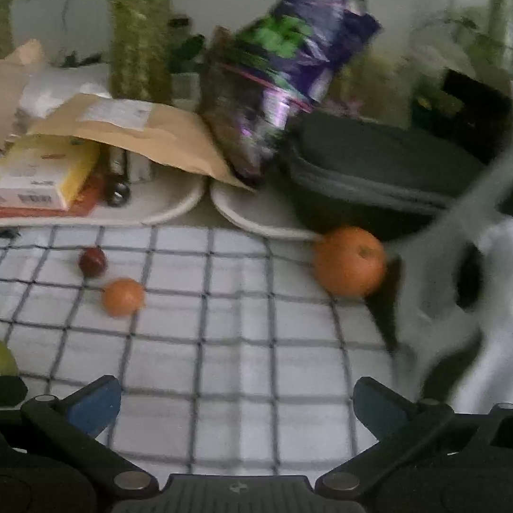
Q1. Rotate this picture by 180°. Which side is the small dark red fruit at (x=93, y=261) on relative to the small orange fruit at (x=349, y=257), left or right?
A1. Right.

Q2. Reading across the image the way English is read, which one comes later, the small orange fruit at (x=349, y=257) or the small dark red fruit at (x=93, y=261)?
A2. The small orange fruit.

